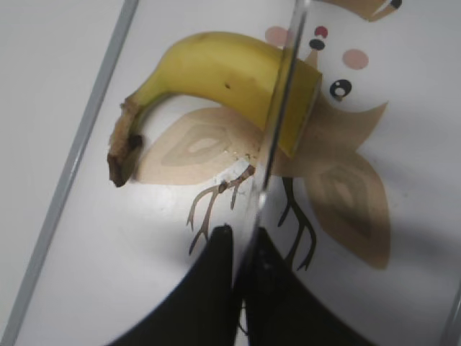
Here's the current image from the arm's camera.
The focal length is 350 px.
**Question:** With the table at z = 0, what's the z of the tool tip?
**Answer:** 7.0 cm

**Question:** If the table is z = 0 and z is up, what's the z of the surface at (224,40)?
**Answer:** 3.0 cm

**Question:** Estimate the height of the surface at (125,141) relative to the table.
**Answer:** 2.0 cm

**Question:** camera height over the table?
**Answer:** 19.1 cm

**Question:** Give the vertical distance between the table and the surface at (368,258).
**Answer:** 0.0 cm

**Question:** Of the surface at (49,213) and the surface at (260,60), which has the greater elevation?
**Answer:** the surface at (260,60)

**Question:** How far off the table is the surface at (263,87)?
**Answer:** 3.3 cm

